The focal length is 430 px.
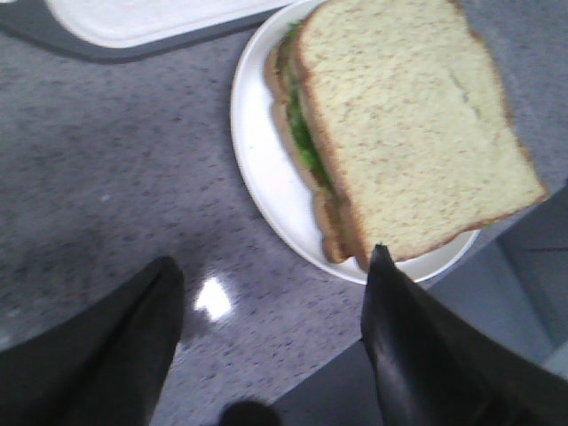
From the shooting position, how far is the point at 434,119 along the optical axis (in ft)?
0.755

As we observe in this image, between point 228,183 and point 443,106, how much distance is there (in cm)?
12.4

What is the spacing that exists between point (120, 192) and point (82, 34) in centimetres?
8.3

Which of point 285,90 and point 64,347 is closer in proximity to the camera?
point 64,347

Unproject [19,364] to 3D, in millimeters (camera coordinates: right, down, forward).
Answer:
(-40, 26, 67)

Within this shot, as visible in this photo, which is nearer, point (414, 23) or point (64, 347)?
point (64, 347)

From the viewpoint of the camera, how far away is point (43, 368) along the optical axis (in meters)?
0.066

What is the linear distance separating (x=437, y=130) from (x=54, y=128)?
0.196 metres

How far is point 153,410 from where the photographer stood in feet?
0.332

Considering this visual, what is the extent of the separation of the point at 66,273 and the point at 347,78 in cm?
16.8

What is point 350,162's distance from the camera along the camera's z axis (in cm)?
22.0

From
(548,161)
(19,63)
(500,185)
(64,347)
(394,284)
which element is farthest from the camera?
(548,161)

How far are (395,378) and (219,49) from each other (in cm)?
21.6

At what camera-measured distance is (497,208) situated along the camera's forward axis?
9.30 inches

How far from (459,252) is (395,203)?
0.082m

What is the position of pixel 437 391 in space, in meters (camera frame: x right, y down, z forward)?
(0.027, 0.035, 0.078)

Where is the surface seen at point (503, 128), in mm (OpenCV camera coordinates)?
(119, -35, 239)

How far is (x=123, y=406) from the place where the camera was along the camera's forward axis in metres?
0.083

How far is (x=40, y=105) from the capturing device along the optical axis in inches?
8.57

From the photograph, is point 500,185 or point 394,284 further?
point 500,185

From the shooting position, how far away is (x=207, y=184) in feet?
0.800

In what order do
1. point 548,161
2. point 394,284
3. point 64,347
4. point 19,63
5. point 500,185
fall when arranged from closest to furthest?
point 64,347 < point 394,284 < point 19,63 < point 500,185 < point 548,161

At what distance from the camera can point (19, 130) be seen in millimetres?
213
